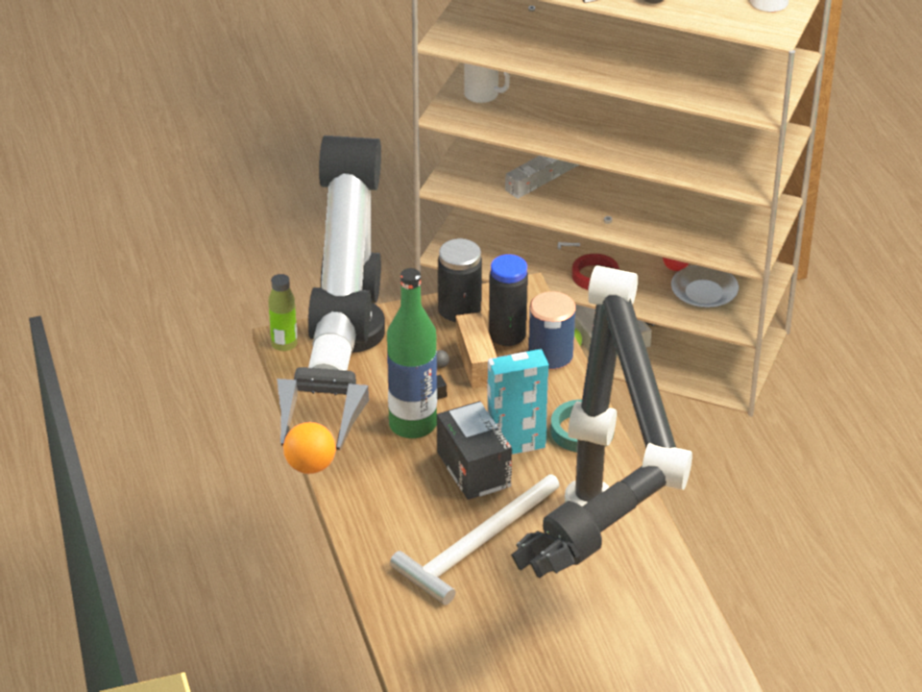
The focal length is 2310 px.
estimated 3D distance, the hammer seen at (469, 543) to the jar seen at (508, 300): 0.5 m
the hammer seen at (469, 543) depth value: 3.4 m
the bottle seen at (282, 314) depth estimate: 3.7 m
distance between the bottle seen at (282, 314) and the point at (471, 258): 0.3 m
farther item, the block seen at (474, 348) vs the point at (422, 168): the point at (422, 168)
farther one between the point at (468, 143) and the jar seen at (508, 300): the point at (468, 143)
more distant: the point at (855, 418) or the point at (417, 409): the point at (855, 418)
